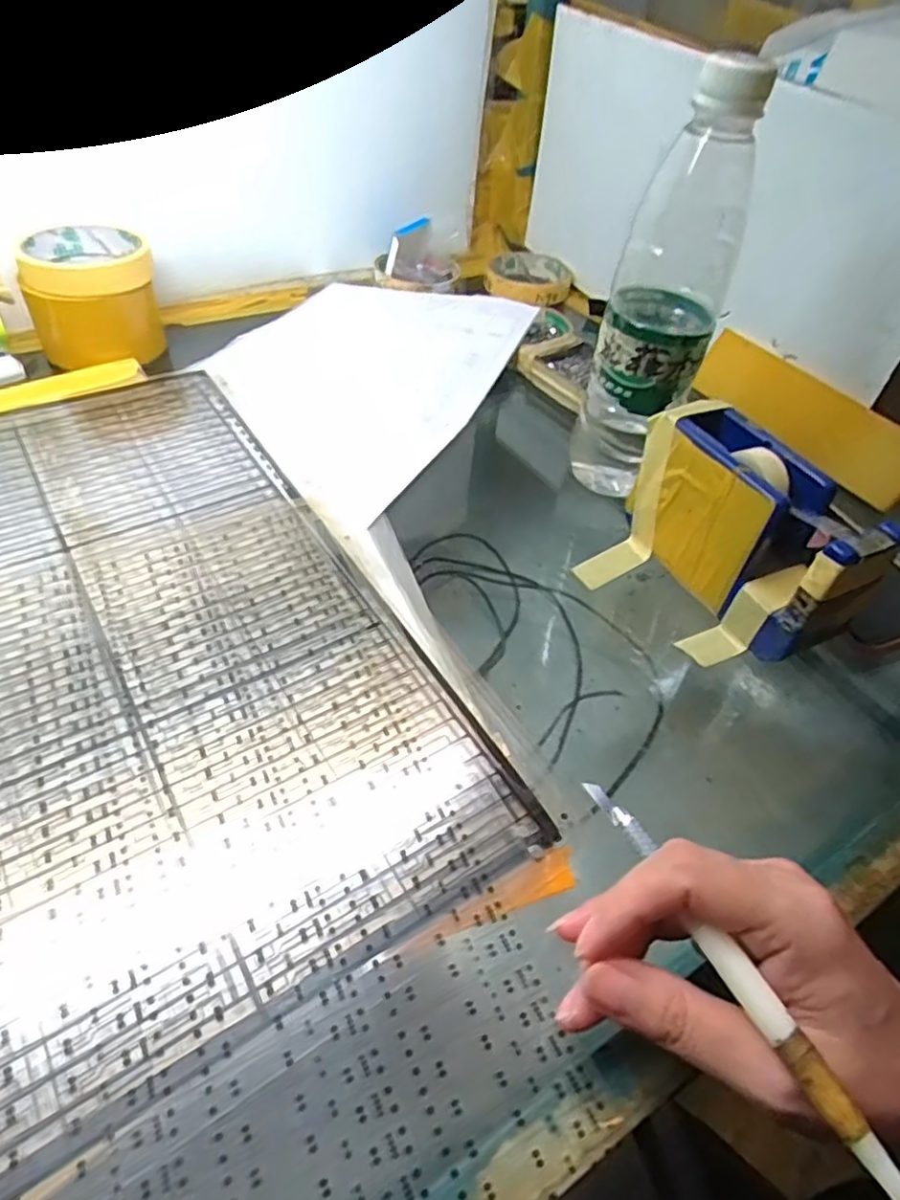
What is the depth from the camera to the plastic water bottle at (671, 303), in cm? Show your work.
Opposite edges: (742, 53), (604, 497)
Real span parallel to the image plane ≈ 26.4 cm
Span in the image = √((742 − 604)² + (497 − 53)²) = 465 px
Focal length ≈ 670 px
Depth = focal length × real span ÷ span in the image = 670 × 26.4 ÷ 465 = 38.0 cm
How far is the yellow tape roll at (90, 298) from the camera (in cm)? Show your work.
Opposite edges: (22, 298), (155, 298)
Real span parallel to the image plane ≈ 10.1 cm
Span in the image = 155 − 22 = 133 px
Depth = focal length × real span ÷ span in the image = 670 × 10.1 ÷ 133 = 50.9 cm
